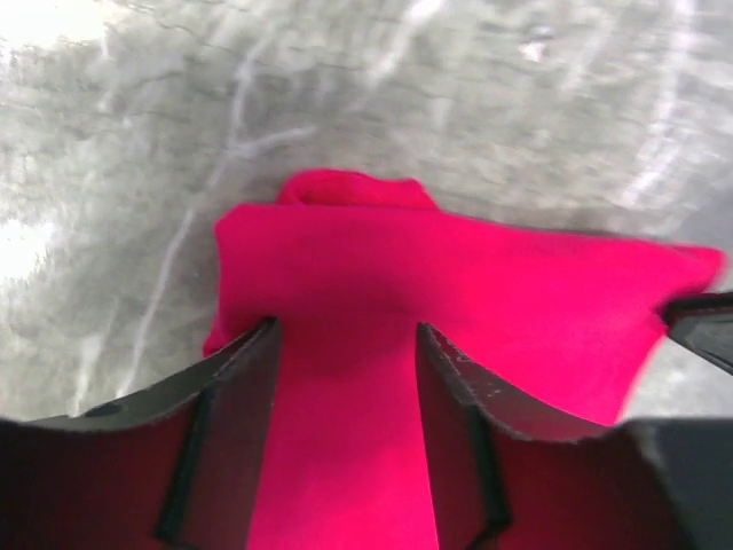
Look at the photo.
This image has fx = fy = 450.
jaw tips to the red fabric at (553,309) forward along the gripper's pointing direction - 35 millimeters
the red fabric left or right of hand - right
